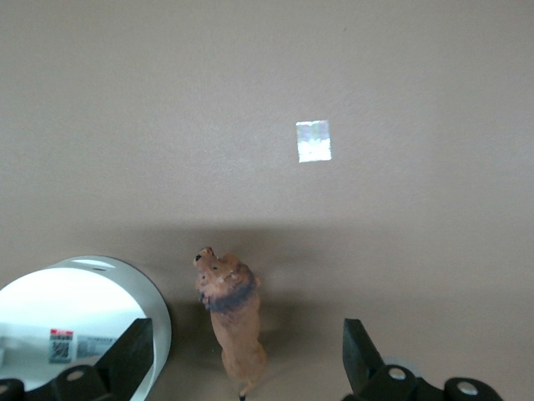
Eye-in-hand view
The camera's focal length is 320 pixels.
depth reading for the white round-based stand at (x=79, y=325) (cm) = 21.3
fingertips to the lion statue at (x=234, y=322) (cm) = 2.6
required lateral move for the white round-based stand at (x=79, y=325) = left
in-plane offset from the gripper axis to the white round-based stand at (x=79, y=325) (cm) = 11.6 to the left; 2.3 down
